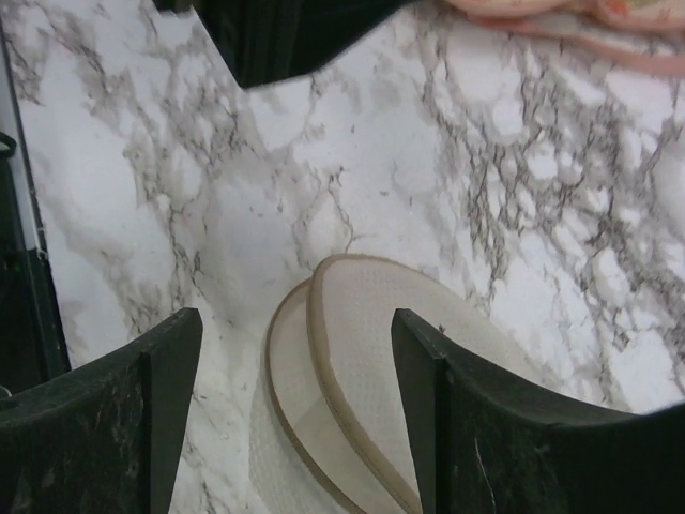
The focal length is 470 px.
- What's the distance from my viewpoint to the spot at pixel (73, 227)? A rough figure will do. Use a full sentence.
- The spot at pixel (73, 227) appears at a camera distance of 32 cm.
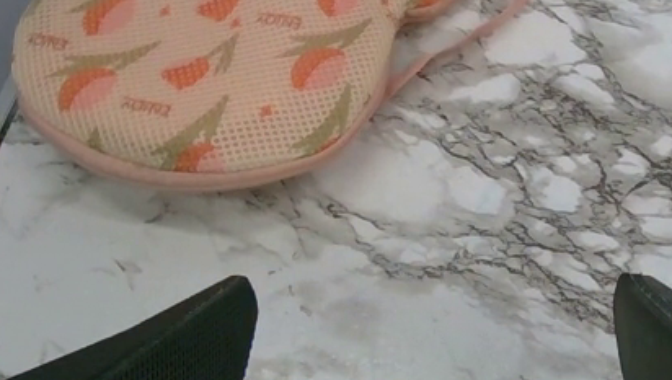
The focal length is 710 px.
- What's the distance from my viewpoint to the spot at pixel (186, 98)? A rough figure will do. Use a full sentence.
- The spot at pixel (186, 98) appears at a camera distance of 34 cm.
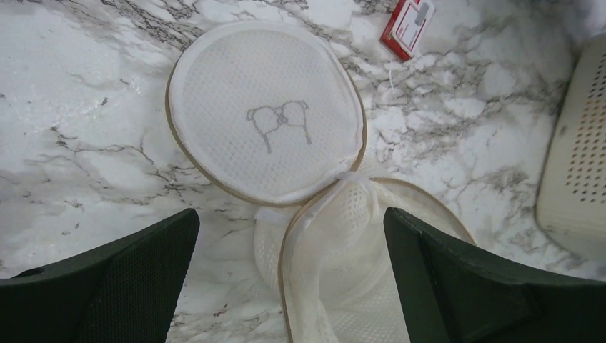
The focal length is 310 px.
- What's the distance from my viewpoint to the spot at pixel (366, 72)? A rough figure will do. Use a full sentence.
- The spot at pixel (366, 72) appears at a camera distance of 31 cm.
